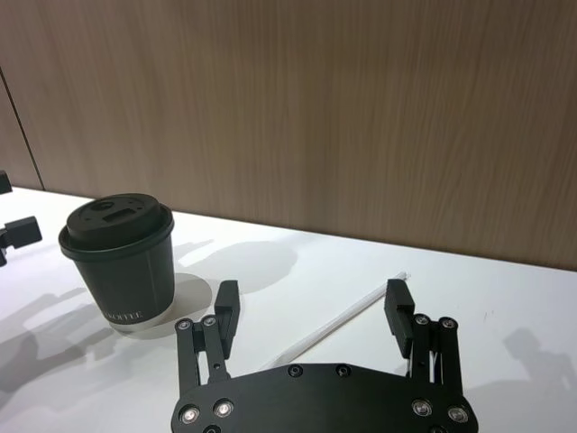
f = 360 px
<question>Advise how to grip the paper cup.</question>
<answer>Grip its sides gently and keep it upright.</answer>
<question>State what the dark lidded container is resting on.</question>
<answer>The dark lidded cup is resting on the white tabletop.</answer>
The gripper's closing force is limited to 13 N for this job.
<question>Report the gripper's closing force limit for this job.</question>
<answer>The closing force limit is 13 N.</answer>
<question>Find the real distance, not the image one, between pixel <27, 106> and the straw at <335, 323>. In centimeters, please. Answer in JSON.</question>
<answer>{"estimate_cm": 54.6}</answer>
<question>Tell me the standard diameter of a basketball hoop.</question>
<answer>A standard basketball hoop is 18 inches, or about 46 cm, in diameter.</answer>
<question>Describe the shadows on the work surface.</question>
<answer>Several soft, overlapping shadows fall across the white surface.</answer>
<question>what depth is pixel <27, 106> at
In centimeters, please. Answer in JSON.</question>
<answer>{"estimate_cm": 52.7}</answer>
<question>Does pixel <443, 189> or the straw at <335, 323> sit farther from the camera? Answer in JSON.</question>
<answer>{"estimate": "pixel <443, 189>"}</answer>
